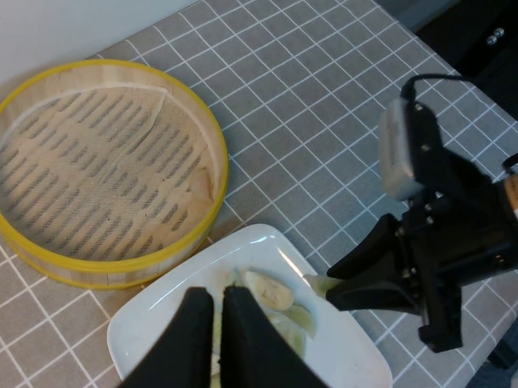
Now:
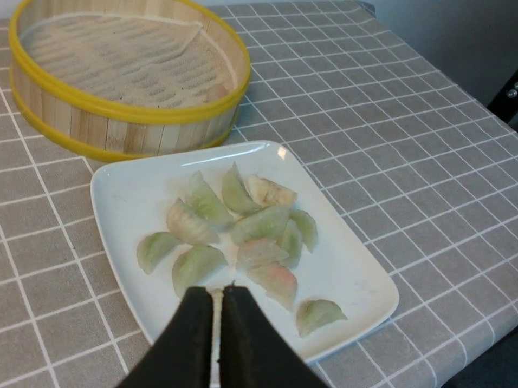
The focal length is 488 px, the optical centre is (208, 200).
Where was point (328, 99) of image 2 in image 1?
[305, 124]
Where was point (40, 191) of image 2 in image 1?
[63, 347]
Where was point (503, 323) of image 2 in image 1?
[481, 358]
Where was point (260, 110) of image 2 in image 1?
[242, 165]
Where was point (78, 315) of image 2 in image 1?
out of view
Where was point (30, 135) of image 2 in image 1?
[34, 281]
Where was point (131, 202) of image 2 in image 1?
[146, 339]
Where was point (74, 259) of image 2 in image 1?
out of view
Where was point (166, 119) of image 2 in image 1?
[161, 259]
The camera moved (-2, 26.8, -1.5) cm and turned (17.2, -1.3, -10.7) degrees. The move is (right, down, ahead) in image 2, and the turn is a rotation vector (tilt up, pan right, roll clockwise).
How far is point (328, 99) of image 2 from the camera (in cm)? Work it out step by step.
Same point in image 1: (305, 124)
Lens distortion: small
Without the rotation = (305, 124) rotated by (-17.2, 1.3, 10.7) degrees = (316, 291)
Shift in y = 291 - 99 = 192 px
Pixels from centre = 291 - 200 = 91 px
Depth = (focal length × move down - pixels from centre × move ahead) / shift = (488 × 26.8 - 91 × (-1.5)) / 192 = (13078.4 - (-136.5)) / 192 = 13214.9 / 192 = 68.8 cm
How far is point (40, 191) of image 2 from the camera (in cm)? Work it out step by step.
Same point in image 1: (63, 347)
Lens distortion: small
Without the rotation = (63, 347) rotated by (-17.2, 1.3, 10.7) degrees = (12, 491)
Shift in y = 491 - 191 = 300 px
Pixels from centre = 491 - 200 = 291 px
Depth = (focal length × move down - pixels from centre × move ahead) / shift = (488 × 26.8 - 291 × (-1.5)) / 300 = (13078.4 - (-436.5)) / 300 = 13514.9 / 300 = 45.0 cm
